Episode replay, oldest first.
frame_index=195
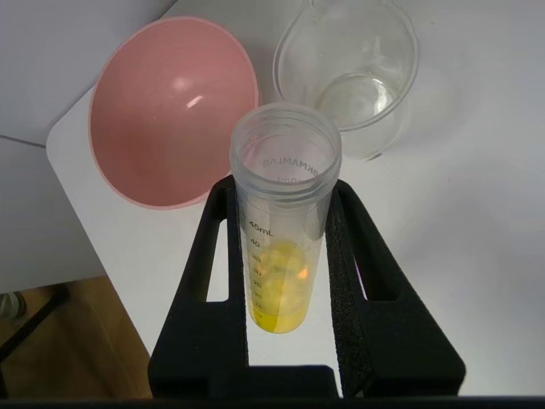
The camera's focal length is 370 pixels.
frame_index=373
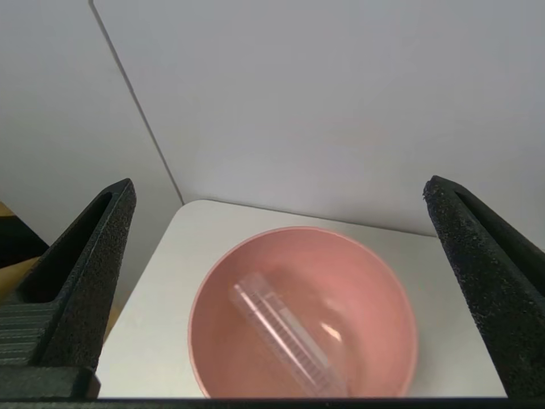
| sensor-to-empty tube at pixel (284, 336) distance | 31 centimetres |
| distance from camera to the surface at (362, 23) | 22 centimetres |
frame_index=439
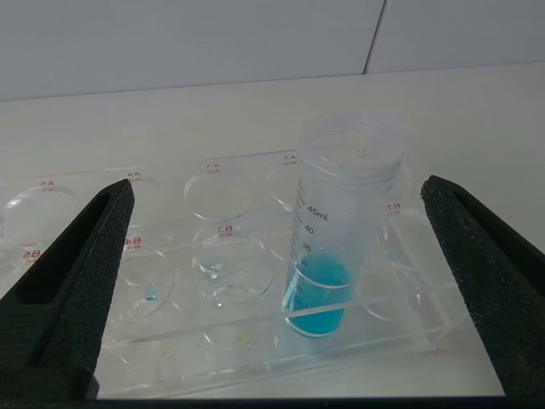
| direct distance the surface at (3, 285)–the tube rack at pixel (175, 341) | 11 centimetres |
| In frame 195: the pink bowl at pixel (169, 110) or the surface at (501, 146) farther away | The pink bowl at pixel (169, 110) |
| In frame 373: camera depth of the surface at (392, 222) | 36 centimetres |
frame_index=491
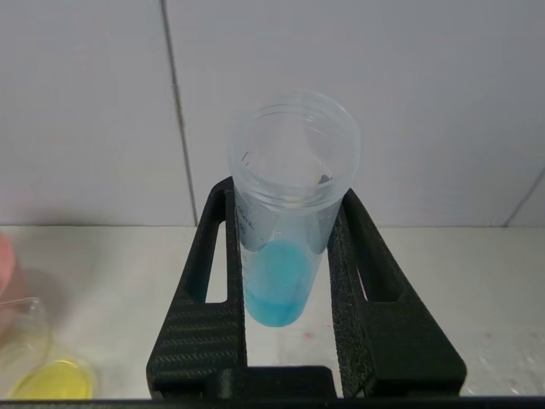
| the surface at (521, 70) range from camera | 33 centimetres |
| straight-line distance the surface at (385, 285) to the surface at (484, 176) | 40 centimetres |
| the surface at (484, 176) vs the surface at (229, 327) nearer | The surface at (229, 327) |
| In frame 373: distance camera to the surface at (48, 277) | 8 centimetres |
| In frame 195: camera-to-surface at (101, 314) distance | 131 centimetres |
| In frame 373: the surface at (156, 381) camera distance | 31 centimetres |
